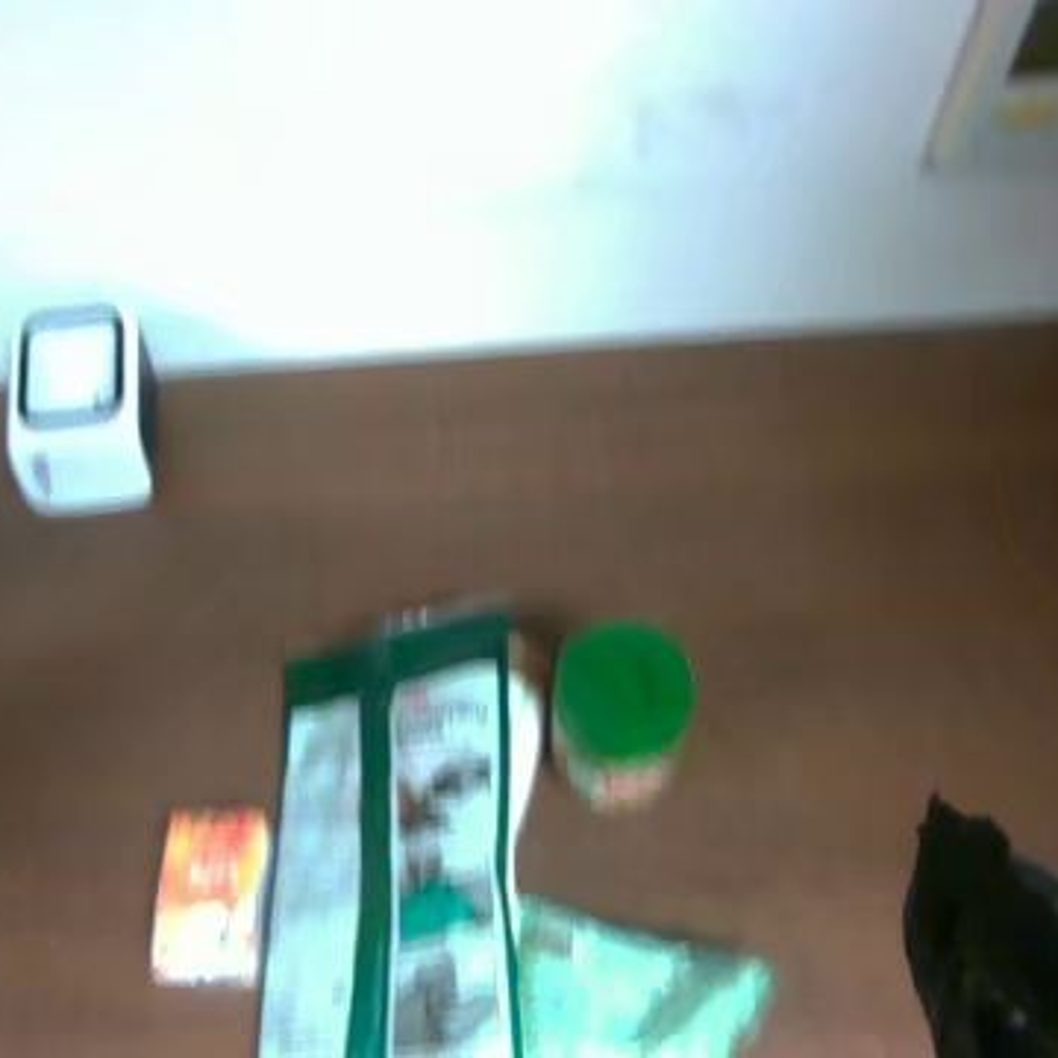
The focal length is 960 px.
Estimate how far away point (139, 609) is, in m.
0.61
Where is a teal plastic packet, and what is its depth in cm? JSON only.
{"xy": [409, 750], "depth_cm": 48.7}
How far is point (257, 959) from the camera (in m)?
0.46
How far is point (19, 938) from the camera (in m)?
0.48
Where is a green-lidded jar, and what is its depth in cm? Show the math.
Location: (624, 677)
Edge pixels: (553, 717), (689, 717)
Size in pixels = 689 - 553 = 136 px
Real size ≈ 6.3 cm
Distance = focal length · real size / size in pixels = 960 · 6.3 / 136 = 44.5 cm
